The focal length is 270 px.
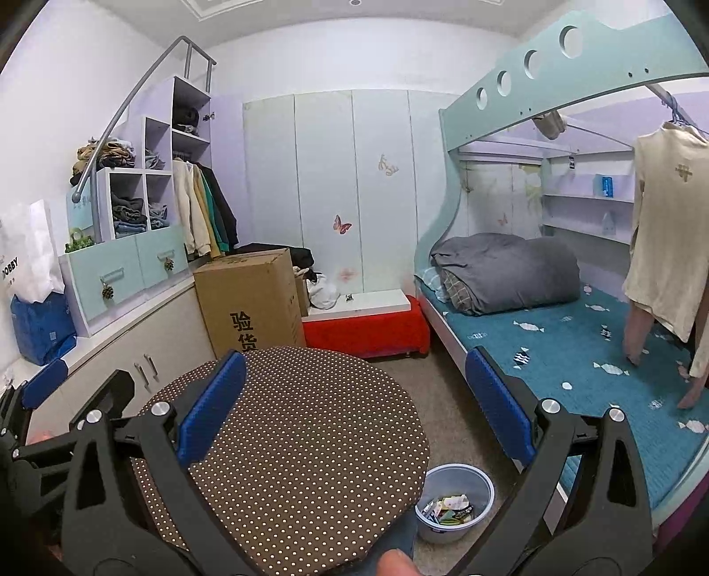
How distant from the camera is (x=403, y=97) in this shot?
162.3cm

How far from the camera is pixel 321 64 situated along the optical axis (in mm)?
1540

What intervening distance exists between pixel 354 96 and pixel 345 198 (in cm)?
75.0

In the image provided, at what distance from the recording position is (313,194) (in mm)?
1785

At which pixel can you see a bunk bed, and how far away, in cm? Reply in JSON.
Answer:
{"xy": [576, 337], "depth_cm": 92.6}

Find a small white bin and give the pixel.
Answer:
[455, 503]

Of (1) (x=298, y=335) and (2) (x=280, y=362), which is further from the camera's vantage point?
(1) (x=298, y=335)

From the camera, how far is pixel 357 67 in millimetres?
1557

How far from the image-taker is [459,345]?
1.15 meters

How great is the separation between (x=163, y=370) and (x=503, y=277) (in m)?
1.65

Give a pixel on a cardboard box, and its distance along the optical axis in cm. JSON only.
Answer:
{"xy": [251, 301], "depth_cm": 120.6}

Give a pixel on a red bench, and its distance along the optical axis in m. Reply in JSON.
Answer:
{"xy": [368, 330], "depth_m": 1.652}

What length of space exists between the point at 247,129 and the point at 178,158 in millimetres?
589

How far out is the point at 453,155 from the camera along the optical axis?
1.71 m

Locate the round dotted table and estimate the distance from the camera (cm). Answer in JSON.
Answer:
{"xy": [301, 439], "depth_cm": 37.5}

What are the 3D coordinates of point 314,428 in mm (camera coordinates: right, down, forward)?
(-70, 258, 398)

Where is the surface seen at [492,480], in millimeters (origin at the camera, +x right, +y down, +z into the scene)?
(546, 830, 755)

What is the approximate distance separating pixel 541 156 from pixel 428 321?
1618mm

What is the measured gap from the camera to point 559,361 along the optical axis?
81.4cm

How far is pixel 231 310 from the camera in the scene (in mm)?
1212

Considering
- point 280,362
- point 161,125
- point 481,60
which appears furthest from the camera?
point 481,60

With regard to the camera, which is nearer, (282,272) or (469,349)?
(469,349)
